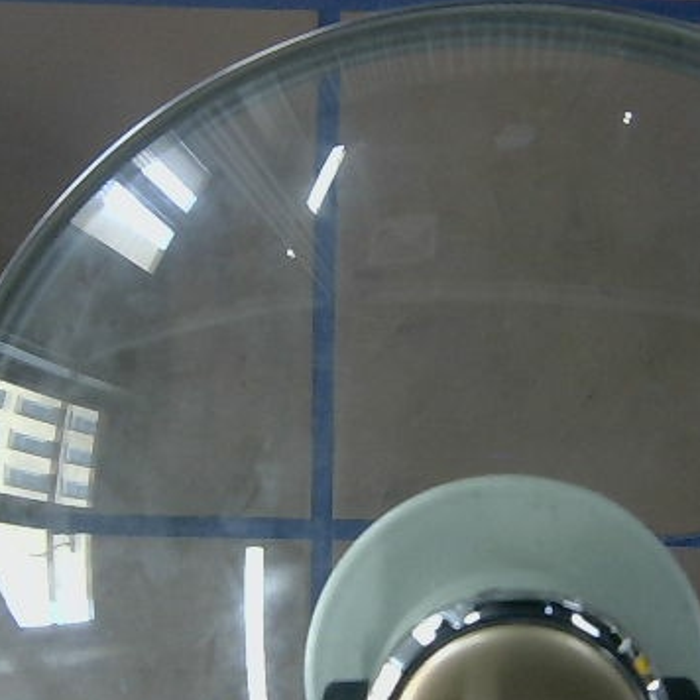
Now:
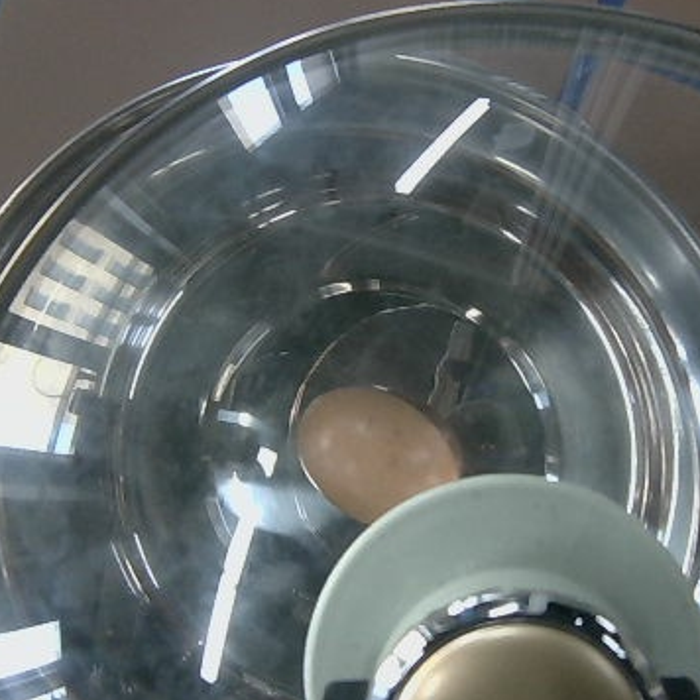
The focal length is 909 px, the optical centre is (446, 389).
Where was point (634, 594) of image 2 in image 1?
moved
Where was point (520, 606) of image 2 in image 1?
moved
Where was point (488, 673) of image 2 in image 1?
moved
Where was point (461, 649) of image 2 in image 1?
moved
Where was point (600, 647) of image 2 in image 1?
moved
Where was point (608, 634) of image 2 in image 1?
moved
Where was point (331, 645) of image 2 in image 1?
moved
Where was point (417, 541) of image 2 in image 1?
moved
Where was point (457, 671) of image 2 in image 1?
moved
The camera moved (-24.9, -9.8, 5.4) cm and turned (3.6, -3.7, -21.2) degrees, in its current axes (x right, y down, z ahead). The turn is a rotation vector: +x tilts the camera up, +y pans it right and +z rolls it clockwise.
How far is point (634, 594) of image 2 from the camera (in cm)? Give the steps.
Match in image 1: it moved, so can't triangulate
Depth: about 15.6 cm
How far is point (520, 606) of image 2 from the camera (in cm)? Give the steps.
Match in image 1: it moved, so can't triangulate
Depth: about 13.8 cm
